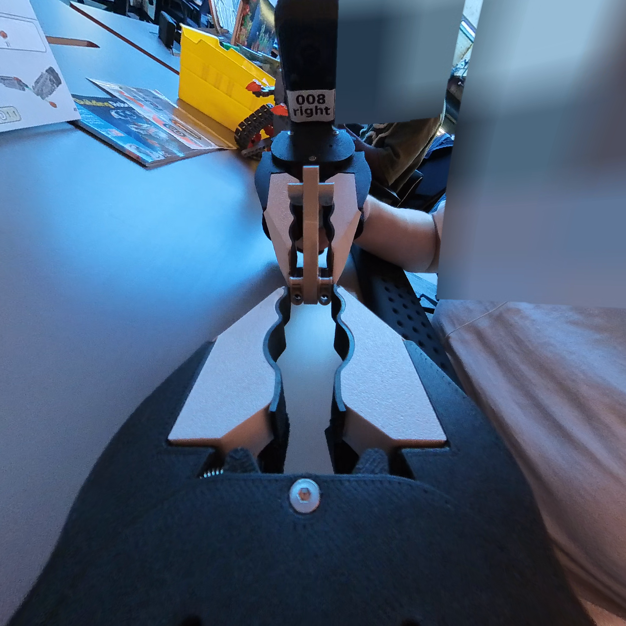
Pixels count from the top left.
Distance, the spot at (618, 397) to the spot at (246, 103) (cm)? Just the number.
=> 65.7
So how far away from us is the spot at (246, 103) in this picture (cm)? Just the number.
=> 50.3
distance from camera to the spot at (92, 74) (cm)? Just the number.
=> 37.9
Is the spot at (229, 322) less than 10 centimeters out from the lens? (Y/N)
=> N
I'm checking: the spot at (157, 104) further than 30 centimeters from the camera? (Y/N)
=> Y
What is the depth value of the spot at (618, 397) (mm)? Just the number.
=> 188
